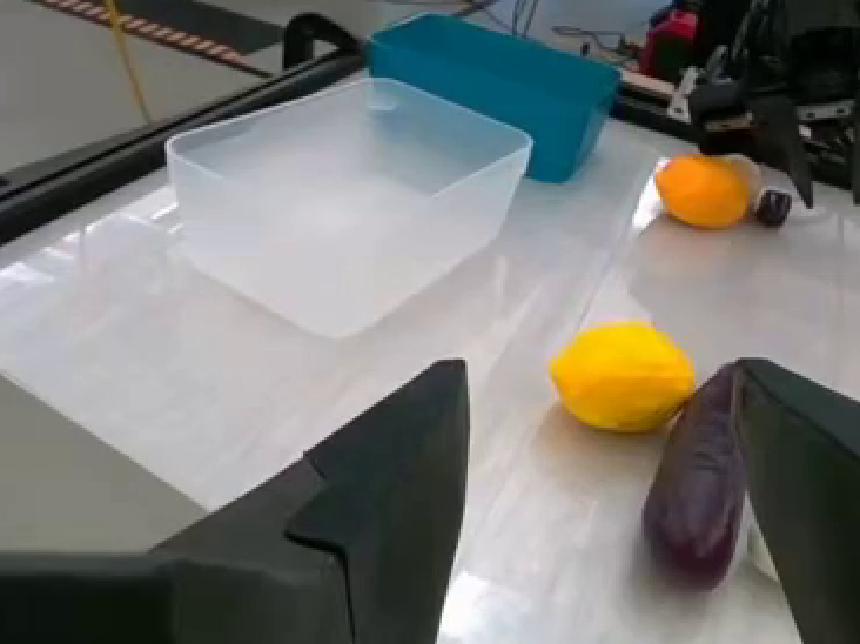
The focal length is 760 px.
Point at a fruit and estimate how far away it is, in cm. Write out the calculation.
Pixel: (623, 372)
Opposite edges: (581, 419), (666, 334)
Size in the image = sqrt((666 - 581)^2 + (419 - 334)^2) = 120 px
Actual size ≈ 5.8 cm
Distance from the camera = focal length * actual size / size in the image = 760 * 5.8 / 120 = 36.7 cm
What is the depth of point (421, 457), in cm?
7.9
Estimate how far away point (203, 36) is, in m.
3.02
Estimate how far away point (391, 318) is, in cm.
40.7
